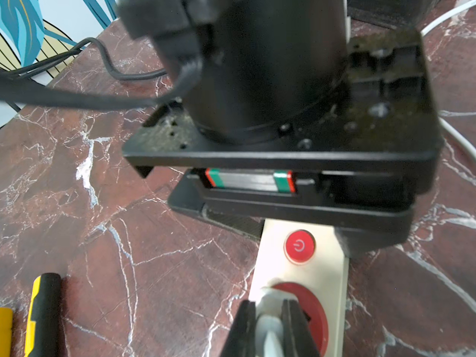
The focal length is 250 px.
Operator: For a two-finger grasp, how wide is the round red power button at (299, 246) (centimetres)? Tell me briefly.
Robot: 1.7 cm or so.
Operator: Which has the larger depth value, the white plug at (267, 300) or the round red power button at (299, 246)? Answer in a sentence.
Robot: The round red power button is further away.
